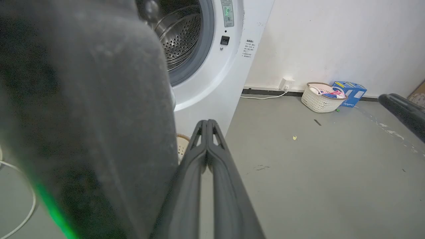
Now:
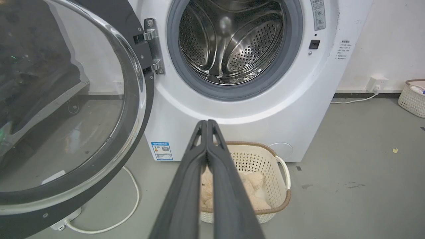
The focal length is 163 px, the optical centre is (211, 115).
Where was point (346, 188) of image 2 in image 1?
[255, 170]
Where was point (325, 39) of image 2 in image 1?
[234, 37]
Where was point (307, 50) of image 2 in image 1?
[218, 45]
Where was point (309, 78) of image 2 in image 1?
[222, 72]
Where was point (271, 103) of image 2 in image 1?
[189, 94]
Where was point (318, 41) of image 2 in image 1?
[228, 37]
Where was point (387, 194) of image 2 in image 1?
[285, 173]
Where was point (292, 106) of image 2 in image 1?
[207, 98]
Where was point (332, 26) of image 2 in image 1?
[239, 25]
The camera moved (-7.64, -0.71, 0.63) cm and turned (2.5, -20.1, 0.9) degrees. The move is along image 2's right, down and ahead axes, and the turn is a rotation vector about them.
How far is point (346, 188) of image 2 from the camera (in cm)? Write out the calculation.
Match in image 1: (255, 170)
Lens distortion: too large to triangulate
Depth by eye ≈ 59.1 cm
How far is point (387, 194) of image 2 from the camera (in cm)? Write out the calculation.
Match in image 1: (285, 173)
Lens distortion: too large to triangulate
Depth by eye ≈ 55.8 cm
